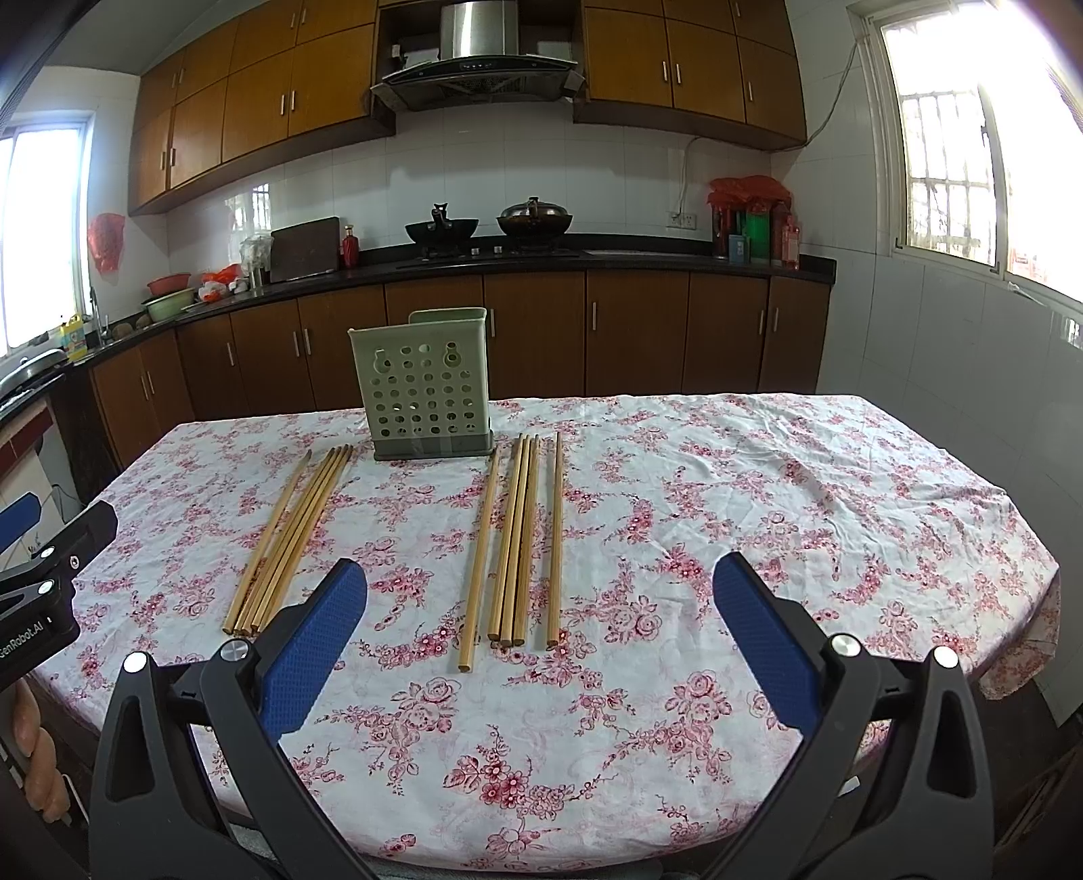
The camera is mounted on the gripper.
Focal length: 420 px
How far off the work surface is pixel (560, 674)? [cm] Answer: Roughly 0.0cm.
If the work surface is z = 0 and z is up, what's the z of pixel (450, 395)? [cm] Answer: Roughly 6.8cm.
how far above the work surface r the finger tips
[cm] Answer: Roughly 12.5cm.
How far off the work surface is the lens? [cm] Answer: Roughly 21.7cm.
